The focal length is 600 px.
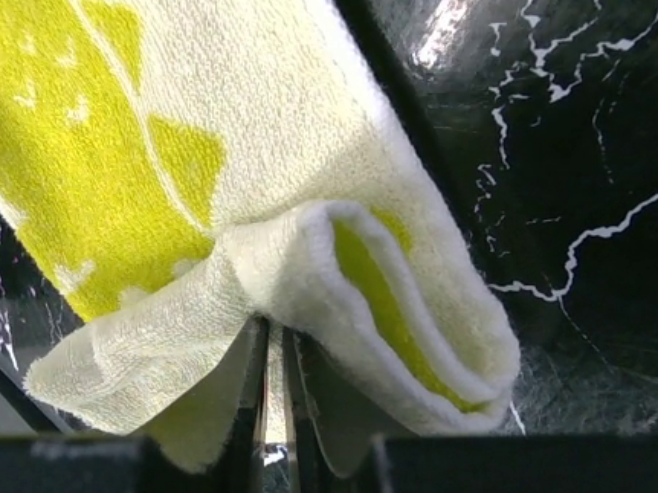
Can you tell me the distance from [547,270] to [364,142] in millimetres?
41

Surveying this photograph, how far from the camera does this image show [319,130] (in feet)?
0.384

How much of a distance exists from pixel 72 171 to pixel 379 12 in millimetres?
101

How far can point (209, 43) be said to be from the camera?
12.1cm

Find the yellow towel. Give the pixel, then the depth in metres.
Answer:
(139,96), 0.136 metres

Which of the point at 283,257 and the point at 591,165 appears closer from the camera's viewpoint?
the point at 591,165

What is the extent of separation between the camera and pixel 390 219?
0.385ft

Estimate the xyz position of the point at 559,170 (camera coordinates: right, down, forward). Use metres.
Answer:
(0.039, -0.013, 0.104)

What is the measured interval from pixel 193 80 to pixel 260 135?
1.9 cm

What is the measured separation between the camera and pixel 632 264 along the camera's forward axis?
0.104 meters

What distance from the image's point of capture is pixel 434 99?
11.1 cm

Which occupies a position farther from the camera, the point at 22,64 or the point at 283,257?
the point at 22,64

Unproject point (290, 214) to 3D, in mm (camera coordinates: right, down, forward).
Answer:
(-8, -7, 123)

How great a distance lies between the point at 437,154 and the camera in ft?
0.378

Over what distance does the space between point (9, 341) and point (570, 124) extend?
288mm

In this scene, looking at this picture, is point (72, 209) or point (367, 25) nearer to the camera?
point (367, 25)

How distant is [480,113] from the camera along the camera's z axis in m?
0.107

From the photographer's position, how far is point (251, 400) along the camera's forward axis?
0.099m
